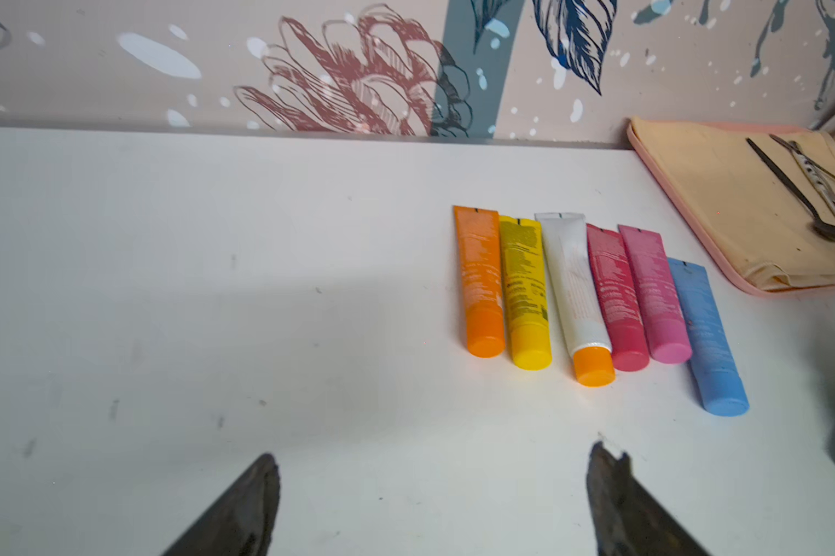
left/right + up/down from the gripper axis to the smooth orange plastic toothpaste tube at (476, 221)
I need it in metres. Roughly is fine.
Right by 0.05 metres / down by 0.04 metres
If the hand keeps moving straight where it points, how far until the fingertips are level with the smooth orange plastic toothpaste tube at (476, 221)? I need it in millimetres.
273 millimetres
